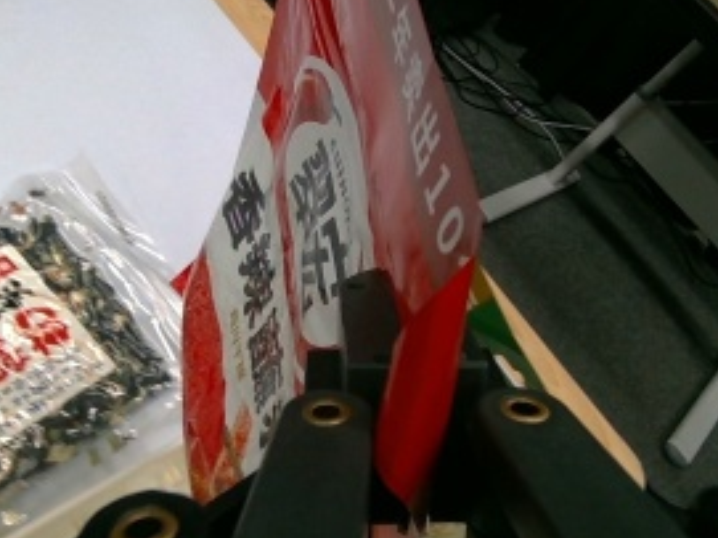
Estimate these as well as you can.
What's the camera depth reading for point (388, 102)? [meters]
0.09

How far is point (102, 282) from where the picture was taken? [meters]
0.34

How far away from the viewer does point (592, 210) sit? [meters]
1.88

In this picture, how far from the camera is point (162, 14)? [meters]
0.51

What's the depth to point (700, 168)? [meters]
1.54

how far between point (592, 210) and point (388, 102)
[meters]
1.95

